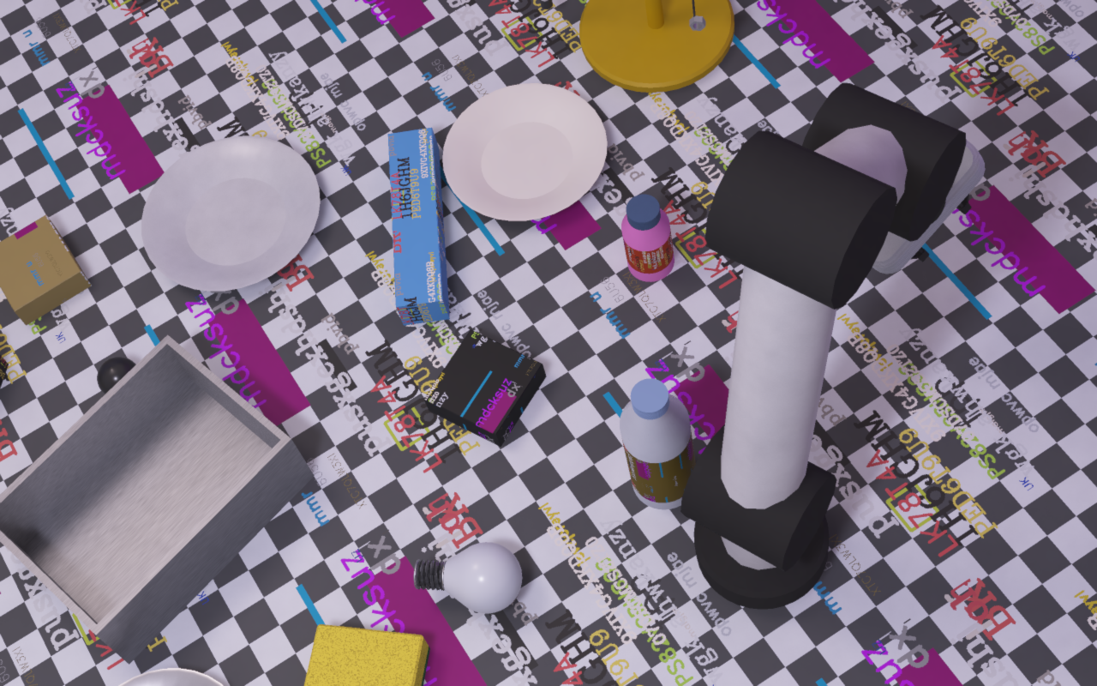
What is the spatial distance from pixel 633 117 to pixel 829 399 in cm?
35.9

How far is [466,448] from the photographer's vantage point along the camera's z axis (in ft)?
4.970

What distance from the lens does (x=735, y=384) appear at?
47.45 inches

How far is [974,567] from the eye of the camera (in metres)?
1.400

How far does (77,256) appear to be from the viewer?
167.2 cm

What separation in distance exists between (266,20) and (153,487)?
0.537 metres

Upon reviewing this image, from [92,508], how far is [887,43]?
0.879 m

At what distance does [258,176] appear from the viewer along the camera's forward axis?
168.2 centimetres

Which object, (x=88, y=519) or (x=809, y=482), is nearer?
(x=809, y=482)

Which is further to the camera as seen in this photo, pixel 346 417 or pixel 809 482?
pixel 346 417

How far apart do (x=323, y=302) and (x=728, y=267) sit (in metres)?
0.384

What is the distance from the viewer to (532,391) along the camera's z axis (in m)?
1.522

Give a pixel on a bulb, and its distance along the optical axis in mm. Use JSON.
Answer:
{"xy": [474, 577], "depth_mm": 1394}

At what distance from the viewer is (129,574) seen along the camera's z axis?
4.911ft

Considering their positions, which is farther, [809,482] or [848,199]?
[809,482]

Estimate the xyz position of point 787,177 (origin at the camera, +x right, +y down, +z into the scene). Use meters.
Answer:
(0.148, -0.103, 1.053)

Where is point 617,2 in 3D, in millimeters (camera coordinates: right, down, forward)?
(70, -345, 1715)

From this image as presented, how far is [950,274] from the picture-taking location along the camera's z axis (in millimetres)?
1533
